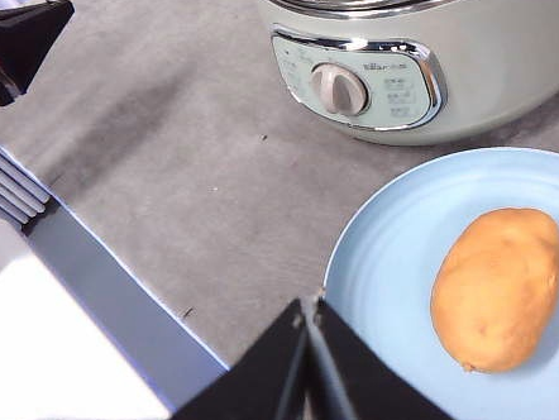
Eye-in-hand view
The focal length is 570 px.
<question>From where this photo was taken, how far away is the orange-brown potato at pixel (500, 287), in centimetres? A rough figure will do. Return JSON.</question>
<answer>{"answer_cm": 28}</answer>
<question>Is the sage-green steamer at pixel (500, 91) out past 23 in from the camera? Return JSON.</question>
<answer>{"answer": false}</answer>
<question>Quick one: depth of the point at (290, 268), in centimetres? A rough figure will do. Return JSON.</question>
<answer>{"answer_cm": 40}</answer>
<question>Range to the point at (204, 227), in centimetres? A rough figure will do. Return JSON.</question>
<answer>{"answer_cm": 45}</answer>
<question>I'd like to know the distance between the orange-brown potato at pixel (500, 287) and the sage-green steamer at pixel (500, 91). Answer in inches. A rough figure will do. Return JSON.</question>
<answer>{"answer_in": 5}</answer>
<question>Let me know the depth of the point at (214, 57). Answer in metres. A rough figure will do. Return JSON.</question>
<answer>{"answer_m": 0.56}</answer>
